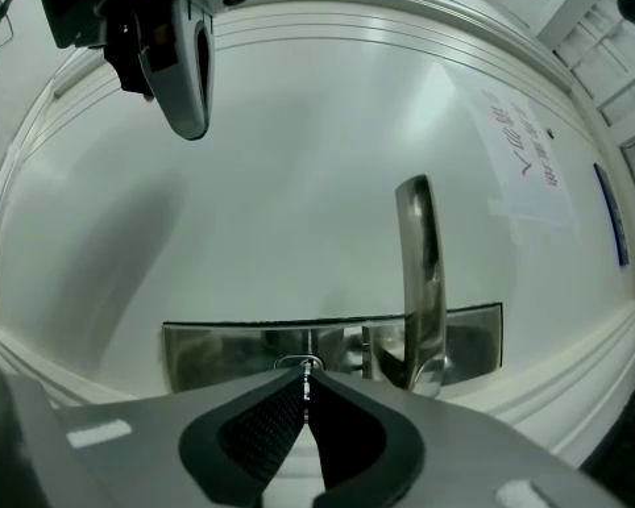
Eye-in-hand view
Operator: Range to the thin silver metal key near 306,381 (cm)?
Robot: 9.6 cm.
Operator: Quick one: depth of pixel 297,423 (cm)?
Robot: 8.2 cm.
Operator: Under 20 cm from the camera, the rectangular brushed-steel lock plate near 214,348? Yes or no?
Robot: Yes.
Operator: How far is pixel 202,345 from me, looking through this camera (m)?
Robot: 0.143 m.
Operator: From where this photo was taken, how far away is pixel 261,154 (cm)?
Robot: 19.1 cm.
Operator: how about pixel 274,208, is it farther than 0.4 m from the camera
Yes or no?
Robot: No.
